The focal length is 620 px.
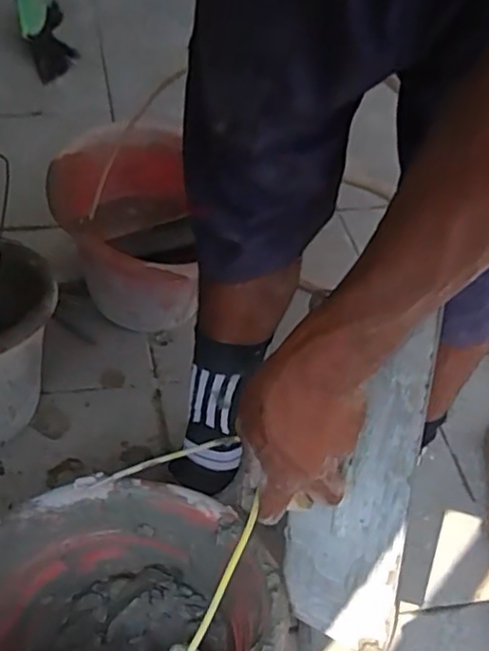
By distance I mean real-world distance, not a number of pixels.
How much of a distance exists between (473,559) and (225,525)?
1.263ft

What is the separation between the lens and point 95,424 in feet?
2.787

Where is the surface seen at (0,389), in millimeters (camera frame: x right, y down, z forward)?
(-299, 82, 739)

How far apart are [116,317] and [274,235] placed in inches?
16.93

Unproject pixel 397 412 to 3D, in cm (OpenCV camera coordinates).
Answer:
(10.8, 6.7, 45.6)

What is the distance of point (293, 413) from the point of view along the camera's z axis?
1.235ft

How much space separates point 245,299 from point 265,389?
25.7 centimetres

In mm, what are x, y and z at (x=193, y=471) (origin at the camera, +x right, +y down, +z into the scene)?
(-61, 174, 708)

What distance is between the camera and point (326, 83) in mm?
515

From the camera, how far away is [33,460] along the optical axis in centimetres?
79.5

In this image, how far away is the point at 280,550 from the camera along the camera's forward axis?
537mm

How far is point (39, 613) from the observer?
0.590m

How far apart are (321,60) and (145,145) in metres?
0.546

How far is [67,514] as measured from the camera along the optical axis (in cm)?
56.9

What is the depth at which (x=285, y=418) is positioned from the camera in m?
0.378

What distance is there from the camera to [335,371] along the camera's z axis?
1.211 feet
